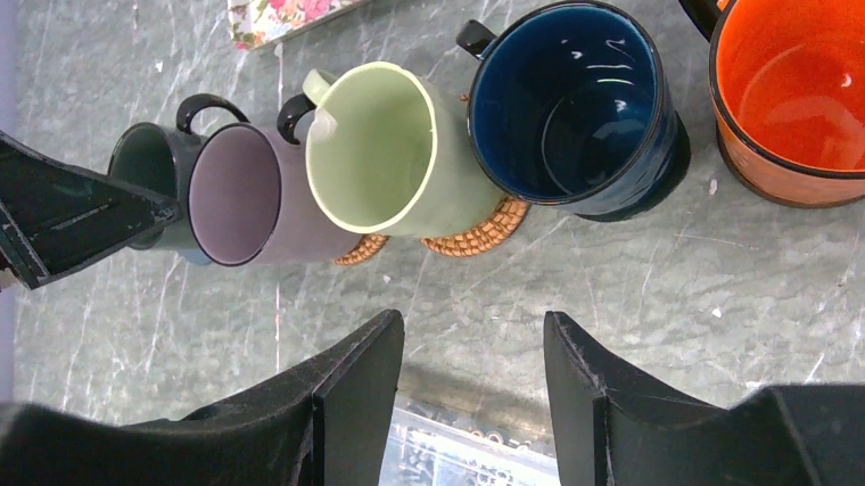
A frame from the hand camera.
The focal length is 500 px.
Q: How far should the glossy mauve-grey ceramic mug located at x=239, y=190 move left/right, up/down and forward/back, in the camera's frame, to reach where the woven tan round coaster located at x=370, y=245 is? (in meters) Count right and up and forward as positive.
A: +0.08, -0.04, +0.03
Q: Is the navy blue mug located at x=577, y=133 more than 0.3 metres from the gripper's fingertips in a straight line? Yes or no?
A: no
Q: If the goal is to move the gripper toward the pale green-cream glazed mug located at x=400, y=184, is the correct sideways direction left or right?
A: left
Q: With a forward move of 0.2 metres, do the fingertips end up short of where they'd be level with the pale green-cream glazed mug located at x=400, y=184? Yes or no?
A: no
